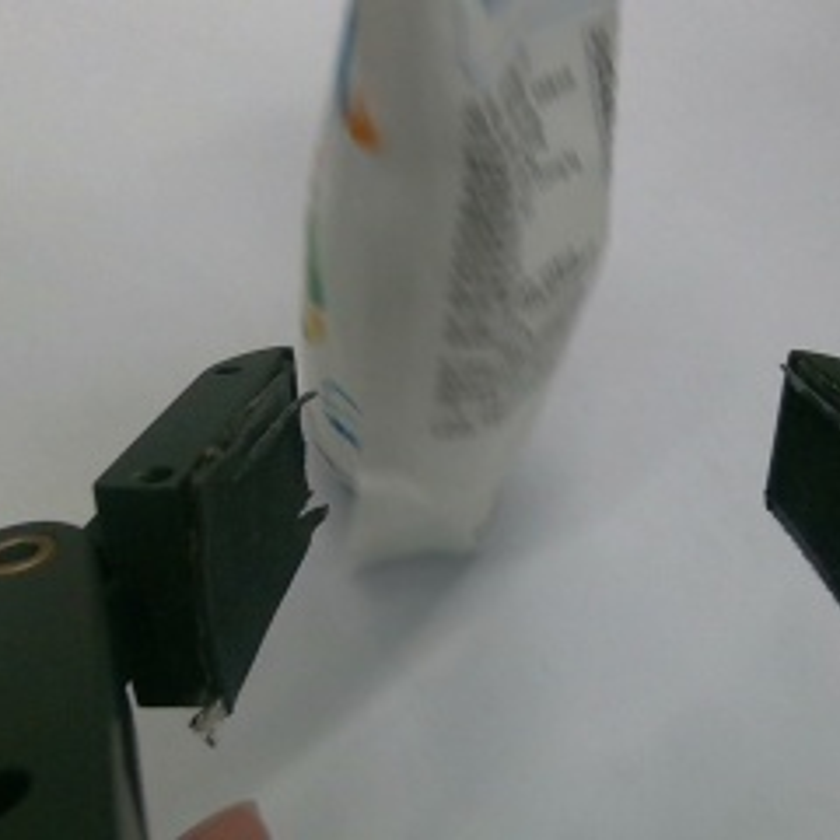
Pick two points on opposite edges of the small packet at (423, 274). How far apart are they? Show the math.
Actual size: about 5.5 cm
Edges: (310, 269), (590, 283)
Size in pixels = sqrt((590 - 310)^2 + (283 - 269)^2) = 280 px
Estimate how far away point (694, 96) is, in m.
0.340
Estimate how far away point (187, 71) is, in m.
0.281
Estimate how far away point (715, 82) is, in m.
0.350
